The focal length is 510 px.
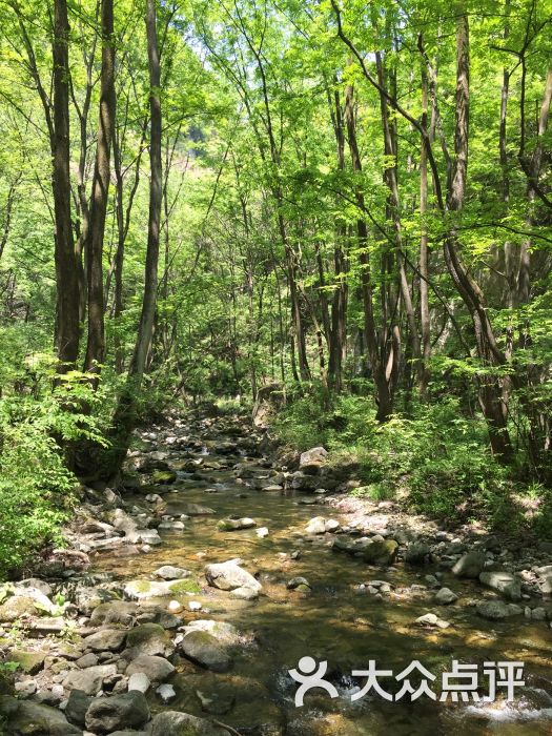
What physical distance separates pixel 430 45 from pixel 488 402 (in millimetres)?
6200

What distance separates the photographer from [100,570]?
6719mm

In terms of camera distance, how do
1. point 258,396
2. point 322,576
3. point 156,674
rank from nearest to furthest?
point 156,674
point 322,576
point 258,396

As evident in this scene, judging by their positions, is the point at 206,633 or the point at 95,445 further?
the point at 95,445

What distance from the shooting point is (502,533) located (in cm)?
798

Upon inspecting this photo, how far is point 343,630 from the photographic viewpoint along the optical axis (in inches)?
218

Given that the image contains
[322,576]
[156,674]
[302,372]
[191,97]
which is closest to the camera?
[156,674]

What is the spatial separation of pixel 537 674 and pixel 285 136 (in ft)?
55.1

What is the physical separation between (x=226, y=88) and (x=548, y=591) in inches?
672

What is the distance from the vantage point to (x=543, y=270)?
16.0m

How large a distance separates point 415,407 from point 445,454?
8.12ft

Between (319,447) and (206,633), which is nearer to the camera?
(206,633)

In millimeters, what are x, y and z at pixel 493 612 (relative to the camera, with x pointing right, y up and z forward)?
(2468, -2772, 5773)

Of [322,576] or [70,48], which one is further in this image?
[70,48]

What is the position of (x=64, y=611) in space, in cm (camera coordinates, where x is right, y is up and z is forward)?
(-213, -245, 512)

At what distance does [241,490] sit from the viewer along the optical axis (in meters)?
13.2

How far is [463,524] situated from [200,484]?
7.41 meters

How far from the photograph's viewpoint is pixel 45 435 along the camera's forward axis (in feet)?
18.8

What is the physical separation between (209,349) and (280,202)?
57.6 ft

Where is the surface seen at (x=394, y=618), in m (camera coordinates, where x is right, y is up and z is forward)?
(1.34, -2.84, 5.76)

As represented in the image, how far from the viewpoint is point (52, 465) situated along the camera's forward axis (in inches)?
242

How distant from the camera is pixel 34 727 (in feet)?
10.8

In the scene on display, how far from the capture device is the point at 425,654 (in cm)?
501
